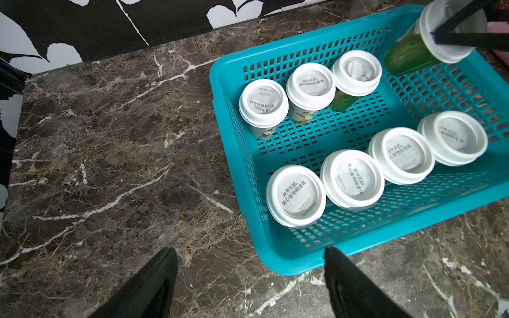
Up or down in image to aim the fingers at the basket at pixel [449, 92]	up
